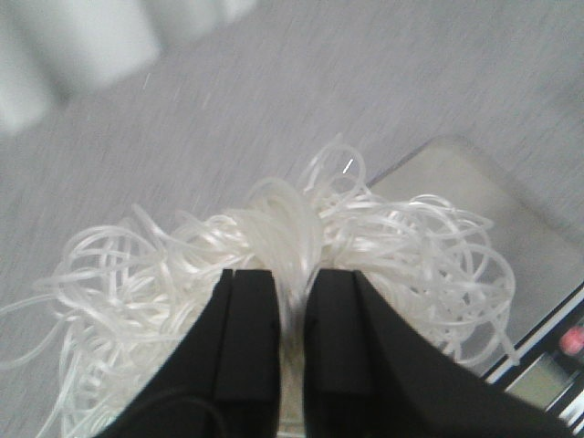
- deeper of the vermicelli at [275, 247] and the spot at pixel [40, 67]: The spot at pixel [40, 67]
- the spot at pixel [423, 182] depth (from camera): 33.0 cm
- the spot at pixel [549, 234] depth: 29.7 cm
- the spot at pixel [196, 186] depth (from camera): 40.1 cm
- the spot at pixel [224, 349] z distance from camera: 8.2 cm
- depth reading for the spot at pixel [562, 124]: 39.4 cm
